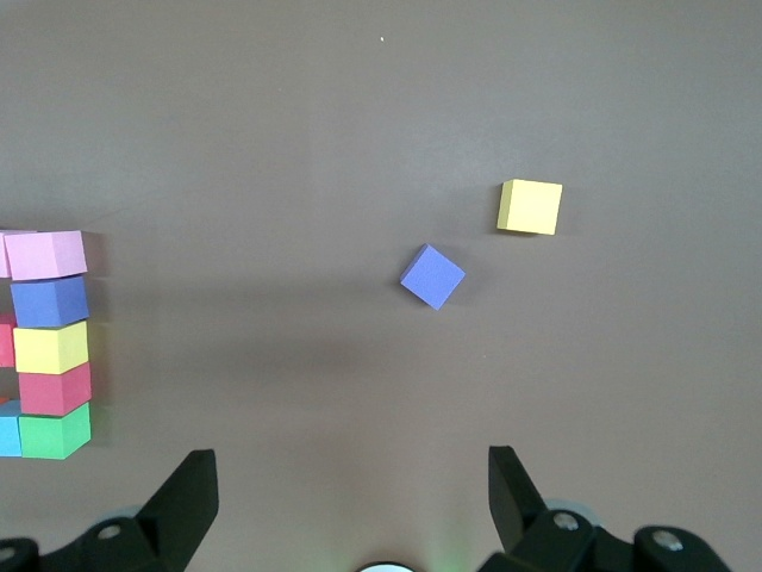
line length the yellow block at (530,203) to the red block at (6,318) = 73.4 centimeters
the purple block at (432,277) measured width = 6.2 centimeters
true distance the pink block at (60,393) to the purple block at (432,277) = 53.2 centimeters
